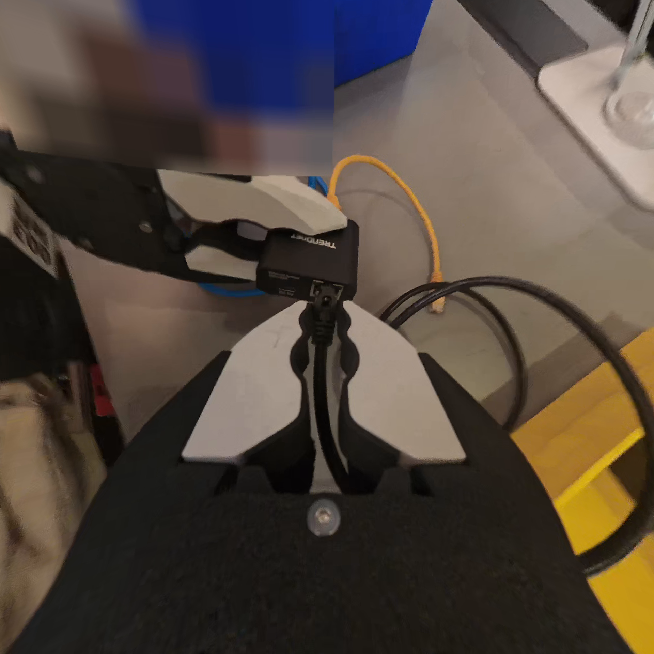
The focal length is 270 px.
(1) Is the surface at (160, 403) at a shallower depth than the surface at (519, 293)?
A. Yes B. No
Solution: A
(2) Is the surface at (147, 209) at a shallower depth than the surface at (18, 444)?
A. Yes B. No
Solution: A
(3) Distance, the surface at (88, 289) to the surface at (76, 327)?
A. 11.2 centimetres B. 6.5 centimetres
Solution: B
